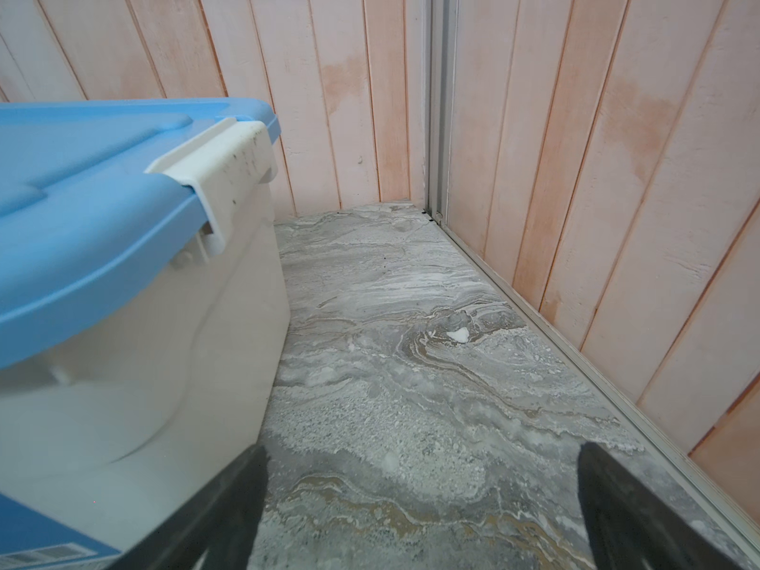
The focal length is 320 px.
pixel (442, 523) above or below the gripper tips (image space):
below
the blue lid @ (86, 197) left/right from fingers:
10.6 centimetres to the left
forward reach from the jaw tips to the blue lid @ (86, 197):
4.2 centimetres
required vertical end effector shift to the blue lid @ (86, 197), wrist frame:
6.4 centimetres up
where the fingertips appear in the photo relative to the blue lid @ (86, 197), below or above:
below
